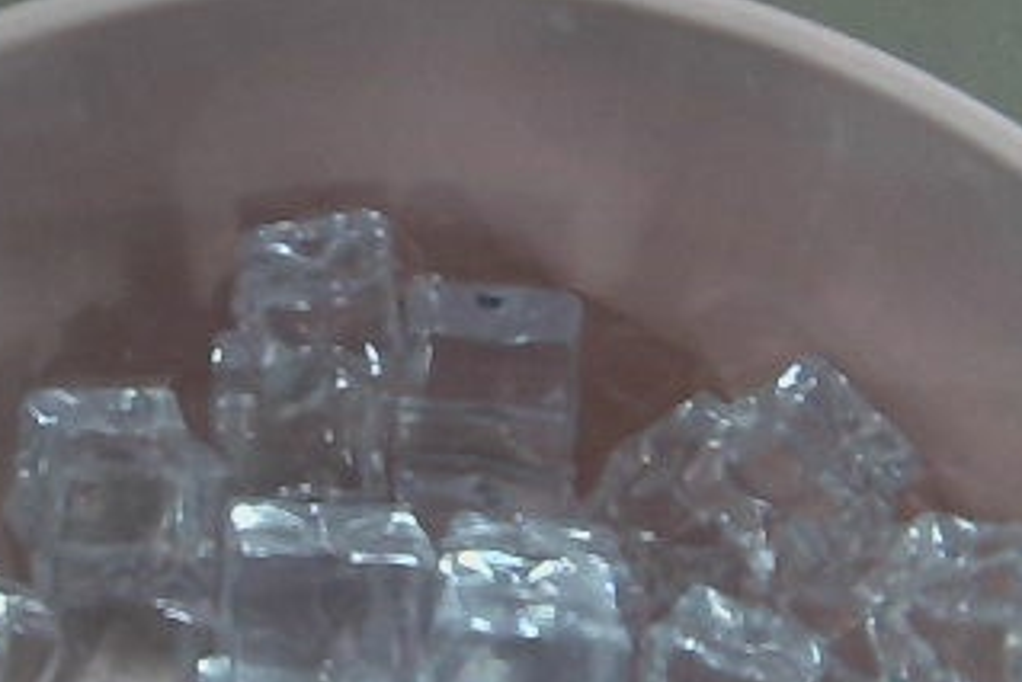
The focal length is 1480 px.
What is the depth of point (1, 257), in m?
0.162
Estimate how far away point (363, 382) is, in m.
0.187
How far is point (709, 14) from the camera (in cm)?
13.4
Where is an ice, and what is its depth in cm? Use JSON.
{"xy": [328, 584], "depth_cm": 17.8}
